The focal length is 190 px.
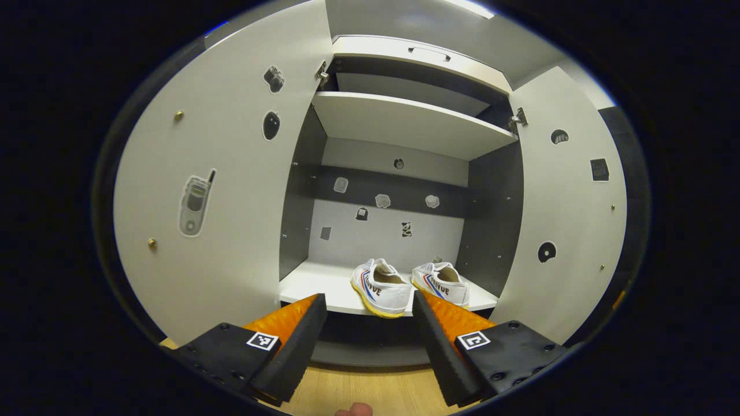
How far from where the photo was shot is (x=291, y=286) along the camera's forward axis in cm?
32.9

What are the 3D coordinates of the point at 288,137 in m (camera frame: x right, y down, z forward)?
(-0.123, -0.129, 0.240)

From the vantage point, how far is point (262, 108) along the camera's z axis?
15.1cm

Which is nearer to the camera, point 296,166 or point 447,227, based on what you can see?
point 296,166

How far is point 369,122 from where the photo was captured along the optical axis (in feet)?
1.40

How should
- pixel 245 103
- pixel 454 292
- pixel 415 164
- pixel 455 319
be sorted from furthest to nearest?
pixel 415 164 > pixel 454 292 > pixel 245 103 > pixel 455 319

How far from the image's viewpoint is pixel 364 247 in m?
0.57

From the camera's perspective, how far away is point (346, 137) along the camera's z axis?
0.54m

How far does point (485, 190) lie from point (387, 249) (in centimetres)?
36.9

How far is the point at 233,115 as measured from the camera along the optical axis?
4.37 inches

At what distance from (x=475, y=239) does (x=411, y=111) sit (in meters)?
0.44

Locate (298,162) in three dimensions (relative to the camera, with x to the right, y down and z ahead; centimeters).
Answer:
(-14.7, -11.7, 35.4)

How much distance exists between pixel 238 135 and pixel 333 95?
0.28 metres

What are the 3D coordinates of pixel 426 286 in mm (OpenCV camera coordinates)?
(122, 181, 354)

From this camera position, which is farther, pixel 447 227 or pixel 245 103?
pixel 447 227

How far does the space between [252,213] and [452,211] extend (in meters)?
0.56

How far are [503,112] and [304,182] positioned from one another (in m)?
0.59

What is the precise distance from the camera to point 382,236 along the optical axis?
0.57 metres

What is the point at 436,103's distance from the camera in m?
0.48

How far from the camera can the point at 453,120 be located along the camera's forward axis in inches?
13.55

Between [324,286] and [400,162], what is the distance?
1.488 ft

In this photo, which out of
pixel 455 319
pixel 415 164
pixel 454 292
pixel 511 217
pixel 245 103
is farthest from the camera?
pixel 415 164

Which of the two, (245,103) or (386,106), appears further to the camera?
(386,106)
